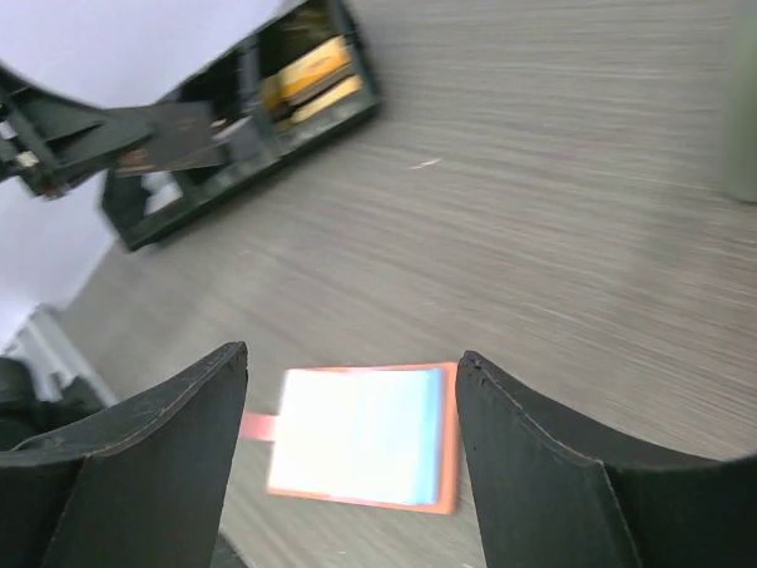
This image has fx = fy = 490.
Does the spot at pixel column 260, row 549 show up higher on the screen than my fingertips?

No.

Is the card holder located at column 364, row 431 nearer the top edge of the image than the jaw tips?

No.

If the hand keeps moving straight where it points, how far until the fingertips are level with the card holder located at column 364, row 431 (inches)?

Roughly 3.2 in.

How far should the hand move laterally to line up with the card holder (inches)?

Right 0.3 in.

